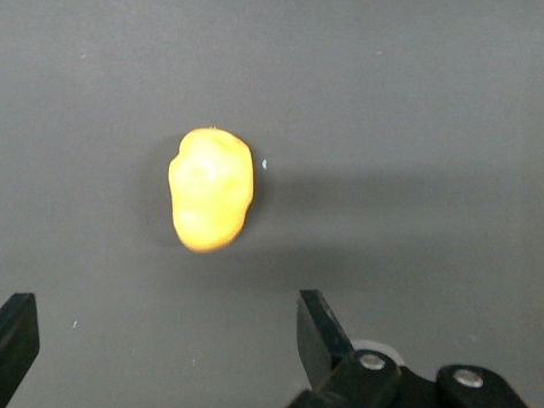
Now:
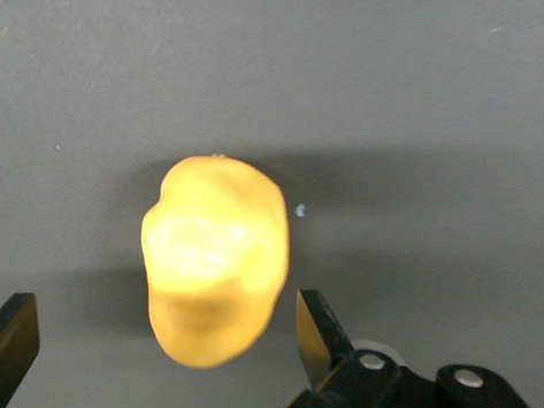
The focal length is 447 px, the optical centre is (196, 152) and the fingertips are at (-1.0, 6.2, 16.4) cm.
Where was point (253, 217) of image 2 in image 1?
[233, 161]
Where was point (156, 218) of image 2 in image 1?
[178, 162]
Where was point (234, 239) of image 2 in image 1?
[221, 173]
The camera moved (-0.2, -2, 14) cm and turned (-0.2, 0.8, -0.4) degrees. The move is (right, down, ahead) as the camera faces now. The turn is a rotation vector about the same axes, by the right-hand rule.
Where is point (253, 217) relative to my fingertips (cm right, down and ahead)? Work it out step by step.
Match in image 1: (233, 161)
Lens distortion: small
Without the rotation = (233, 161) rotated by (0.2, -0.8, 0.4) degrees = (227, 160)
Parallax in y = 160 - 217 = -57 px
Pixels from centre = 160 - 152 = 8 px
Depth = (focal length · move down - pixels from centre · move ahead) / parallax = (447 · (-2) - 8 · 14) / (-57) = (-894 - 112) / (-57) = -1006 / (-57) = 17.6 cm
Right of the camera = (x - centre x) · depth / focal length = (253 - 196) · 17.6 / 447 = 2.2 cm
Down from the camera = (y - centre y) · depth / focal length = (217 - 152) · 17.6 / 447 = 2.6 cm
Offset = (right, down, depth) - fingertips = (2.2, 2.6, 17.6) - (-1.0, 6.2, 16.4) = (3.2, -3.6, 1.2) cm
Would the fingertips close on that exact spot? no
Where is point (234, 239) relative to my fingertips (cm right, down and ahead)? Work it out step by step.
Match in image 1: (221, 173)
Lens distortion: small
Without the rotation = (221, 173) rotated by (0.2, -0.8, 0.4) degrees = (215, 172)
Parallax in y = 172 - 239 = -67 px
Pixels from centre = 172 - 152 = 20 px
Depth = (focal length · move down - pixels from centre · move ahead) / parallax = (447 · (-2) - 20 · 14) / (-67) = (-894 - 280) / (-67) = -1174 / (-67) = 17.5 cm
Right of the camera = (x - centre x) · depth / focal length = (234 - 196) · 17.5 / 447 = 1.5 cm
Down from the camera = (y - centre y) · depth / focal length = (239 - 152) · 17.5 / 447 = 3.4 cm
Offset = (right, down, depth) - fingertips = (1.5, 3.4, 17.5) - (-1.0, 6.2, 16.4) = (2.5, -2.8, 1.1) cm
Would the fingertips close on that exact spot? no
